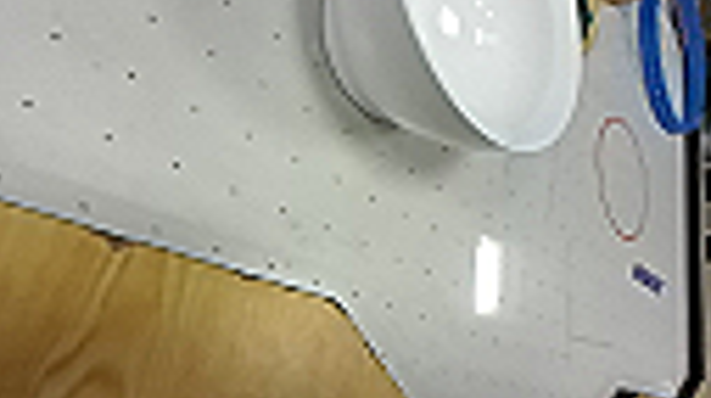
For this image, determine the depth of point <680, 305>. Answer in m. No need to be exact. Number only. 0.55
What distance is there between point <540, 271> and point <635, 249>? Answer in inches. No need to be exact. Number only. 7
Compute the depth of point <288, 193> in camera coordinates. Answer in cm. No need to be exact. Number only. 23
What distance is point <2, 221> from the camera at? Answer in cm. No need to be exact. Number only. 15
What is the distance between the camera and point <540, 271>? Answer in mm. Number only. 366
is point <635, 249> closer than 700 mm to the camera Yes
